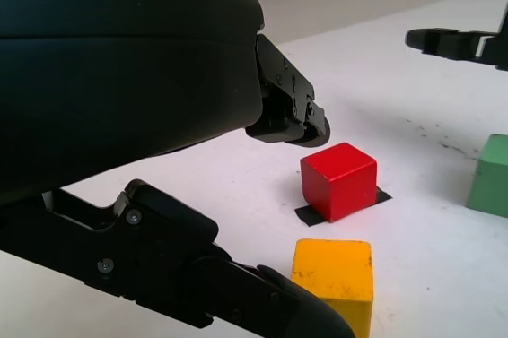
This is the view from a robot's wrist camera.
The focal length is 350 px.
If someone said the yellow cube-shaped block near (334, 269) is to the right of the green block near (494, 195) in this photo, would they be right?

No.

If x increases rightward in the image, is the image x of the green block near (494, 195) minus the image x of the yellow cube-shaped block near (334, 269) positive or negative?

Positive.

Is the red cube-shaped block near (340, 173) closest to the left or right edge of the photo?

Right.

